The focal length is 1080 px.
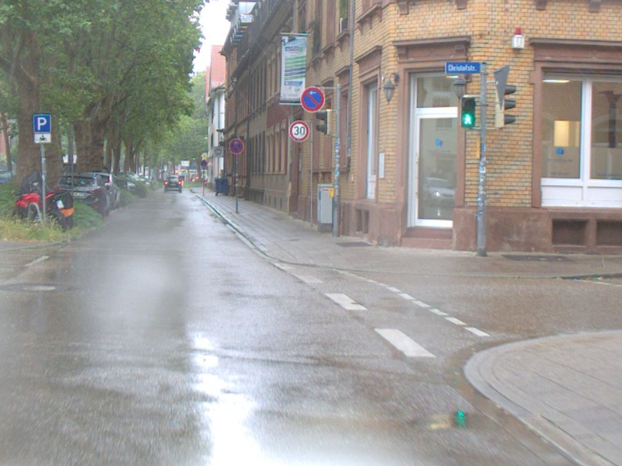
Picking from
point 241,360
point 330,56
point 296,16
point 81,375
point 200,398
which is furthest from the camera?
point 296,16

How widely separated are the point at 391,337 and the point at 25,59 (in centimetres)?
2453

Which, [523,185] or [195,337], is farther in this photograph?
[523,185]

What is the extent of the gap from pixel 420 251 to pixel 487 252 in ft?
4.29

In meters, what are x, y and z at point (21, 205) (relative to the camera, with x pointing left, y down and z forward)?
(7.62, -0.68, 27.97)

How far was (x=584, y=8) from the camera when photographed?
2155 cm

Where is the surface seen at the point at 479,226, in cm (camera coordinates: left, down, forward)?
(-322, -13, 2117)

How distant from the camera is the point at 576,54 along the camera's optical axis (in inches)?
848

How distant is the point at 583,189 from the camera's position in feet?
72.1

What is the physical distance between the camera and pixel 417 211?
22.5 metres

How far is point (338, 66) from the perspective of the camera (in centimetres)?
2961

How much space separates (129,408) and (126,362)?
1504 mm

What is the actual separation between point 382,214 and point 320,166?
405 inches

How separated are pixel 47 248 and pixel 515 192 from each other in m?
9.88

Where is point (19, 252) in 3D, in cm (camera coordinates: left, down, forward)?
(713, 48, 2607)

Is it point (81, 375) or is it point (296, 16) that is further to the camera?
point (296, 16)

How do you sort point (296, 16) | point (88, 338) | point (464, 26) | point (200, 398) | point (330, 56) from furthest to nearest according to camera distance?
point (296, 16) → point (330, 56) → point (464, 26) → point (88, 338) → point (200, 398)

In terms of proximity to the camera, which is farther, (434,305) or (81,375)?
(434,305)

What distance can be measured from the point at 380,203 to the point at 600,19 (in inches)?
220

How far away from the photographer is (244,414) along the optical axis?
6.92m

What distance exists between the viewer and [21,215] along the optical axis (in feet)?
92.9

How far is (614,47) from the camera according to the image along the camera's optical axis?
2115 centimetres

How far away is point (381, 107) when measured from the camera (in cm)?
2316
